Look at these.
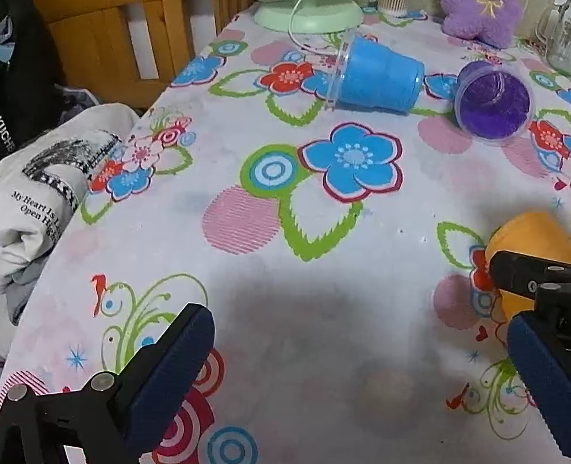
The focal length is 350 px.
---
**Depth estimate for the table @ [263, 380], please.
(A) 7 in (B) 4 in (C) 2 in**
(A)

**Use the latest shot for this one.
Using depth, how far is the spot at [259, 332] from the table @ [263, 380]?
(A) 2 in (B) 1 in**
(B)

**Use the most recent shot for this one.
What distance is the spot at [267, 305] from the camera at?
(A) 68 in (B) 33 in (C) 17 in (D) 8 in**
(D)

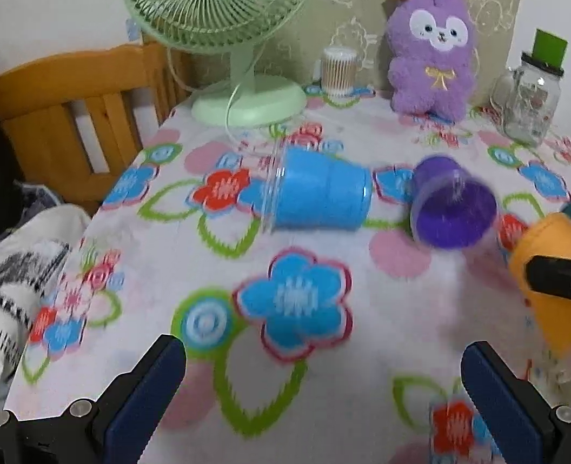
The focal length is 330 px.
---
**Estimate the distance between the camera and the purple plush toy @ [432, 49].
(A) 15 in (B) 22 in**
(A)

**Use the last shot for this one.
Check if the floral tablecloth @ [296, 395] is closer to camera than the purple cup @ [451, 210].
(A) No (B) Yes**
(B)

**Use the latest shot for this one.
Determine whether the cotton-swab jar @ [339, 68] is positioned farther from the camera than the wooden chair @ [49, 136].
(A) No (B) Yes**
(A)

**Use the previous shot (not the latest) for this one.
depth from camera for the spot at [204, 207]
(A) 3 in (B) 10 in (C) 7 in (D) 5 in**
(B)

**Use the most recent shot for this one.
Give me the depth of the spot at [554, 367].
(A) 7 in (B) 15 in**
(A)

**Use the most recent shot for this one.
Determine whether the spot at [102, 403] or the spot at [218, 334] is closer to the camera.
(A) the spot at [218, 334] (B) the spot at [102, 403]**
(B)

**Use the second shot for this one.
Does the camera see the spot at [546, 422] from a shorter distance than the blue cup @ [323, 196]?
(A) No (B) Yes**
(B)

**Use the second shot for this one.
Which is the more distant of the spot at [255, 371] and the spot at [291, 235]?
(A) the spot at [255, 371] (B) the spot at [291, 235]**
(B)

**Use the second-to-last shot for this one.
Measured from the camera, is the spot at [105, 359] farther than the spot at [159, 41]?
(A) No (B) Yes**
(A)

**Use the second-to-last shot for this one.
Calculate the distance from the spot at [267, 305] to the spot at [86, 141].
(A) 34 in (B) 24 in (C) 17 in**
(C)

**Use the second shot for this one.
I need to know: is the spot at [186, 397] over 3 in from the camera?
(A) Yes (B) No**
(A)

